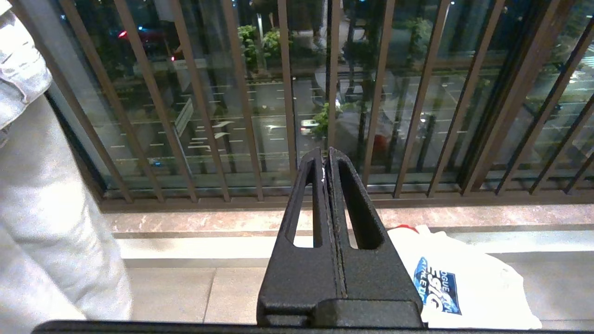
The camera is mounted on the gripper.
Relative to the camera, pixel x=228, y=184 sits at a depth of 1150mm.
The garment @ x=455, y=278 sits 882mm from the camera.
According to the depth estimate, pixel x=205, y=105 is 907mm from the camera.
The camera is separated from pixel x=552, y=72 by 847mm.
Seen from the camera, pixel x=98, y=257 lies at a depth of 657mm.
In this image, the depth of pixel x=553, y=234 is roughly 1163mm.
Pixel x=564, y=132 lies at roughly 969mm from the camera.
